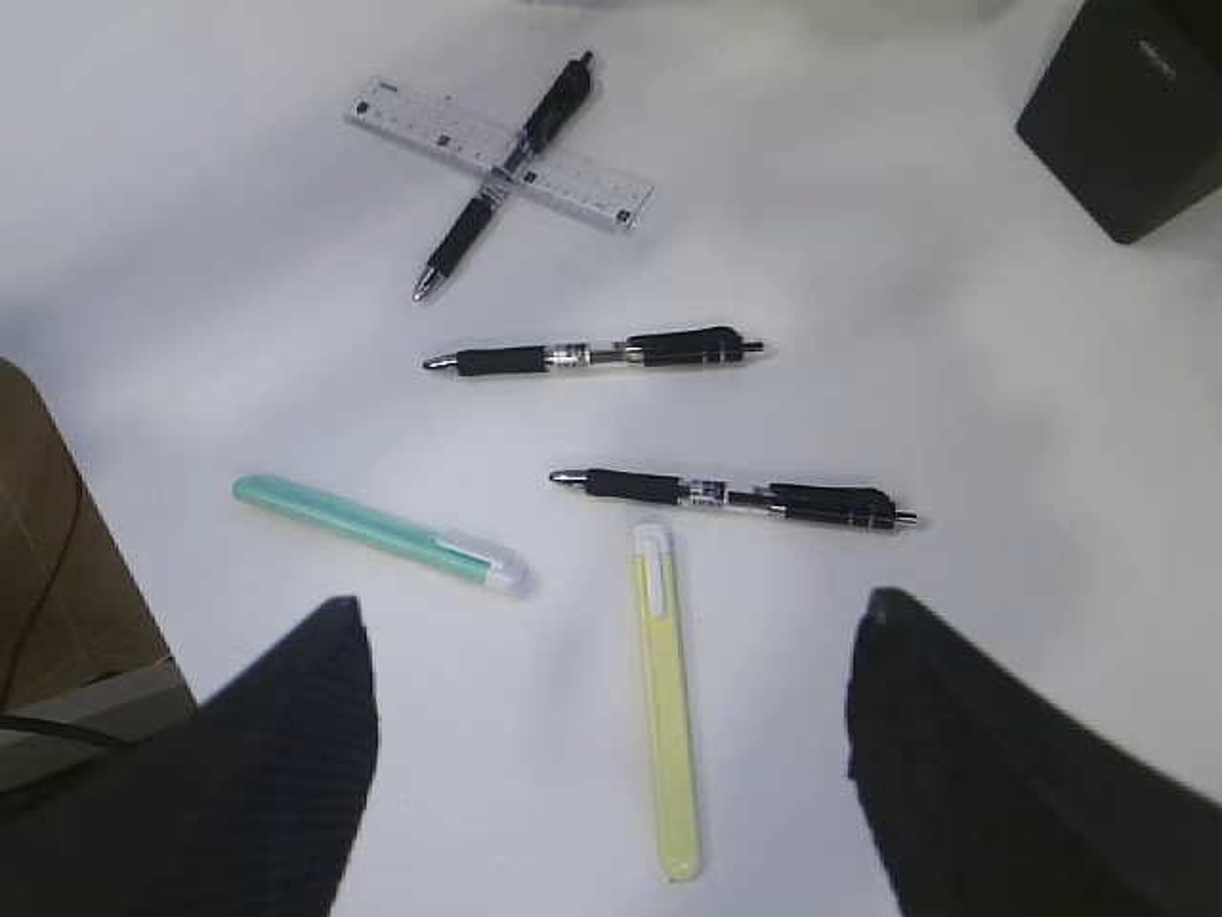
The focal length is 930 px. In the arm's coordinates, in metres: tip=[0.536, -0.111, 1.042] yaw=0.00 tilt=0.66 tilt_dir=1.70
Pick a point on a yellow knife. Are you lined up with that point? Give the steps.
Yellow knife: at (667, 719)
Spot straight below the gripper: (654, 631)
Error right in the picture ≈ 0.004 m
Error up in the picture ≈ -0.032 m
Picture right, in the arm's axes = (cos(yaw), sin(yaw)) = (cos(0.00), sin(0.00)) = (1.000, 0.000)
Picture up, in the arm's axes = (-sin(yaw), cos(yaw)) = (0.000, 1.000)
Move = error right × picture right + error up × picture up = 0.004 × (1.000, 0.000) + (-0.032) × (0.000, 1.000) = (0.004, -0.032) m
Target = tip + move = (0.536, -0.111) + (0.004, -0.032) = (0.540, -0.143) m
Length of the move = √(0.004² + (-0.032)²) = 0.032 m
Lined up (within 0.02 m)? 0.032 ≥ 0.02, so no
